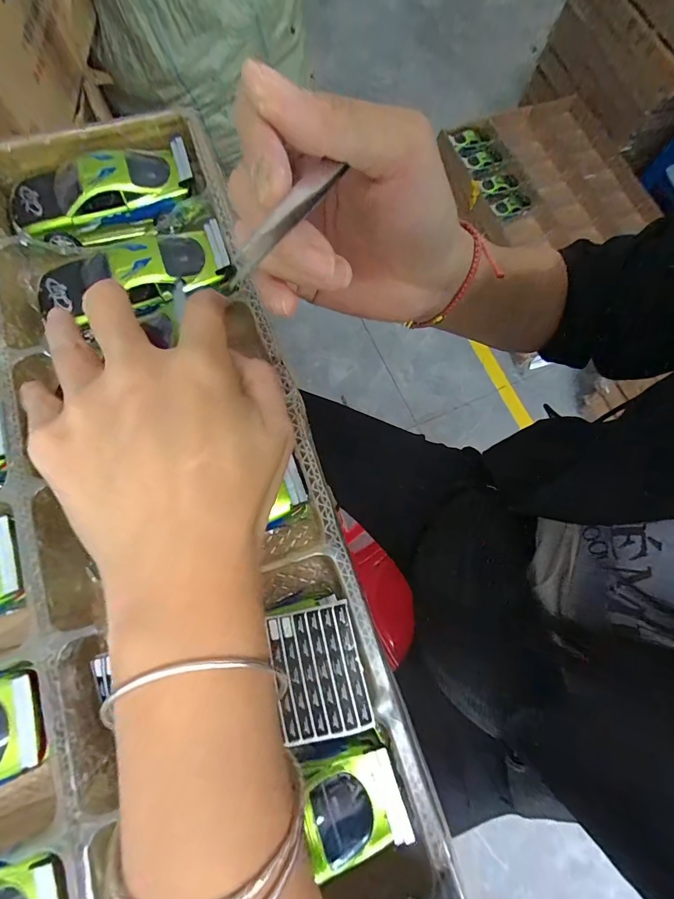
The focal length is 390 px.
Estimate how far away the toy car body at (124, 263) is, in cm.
26.0
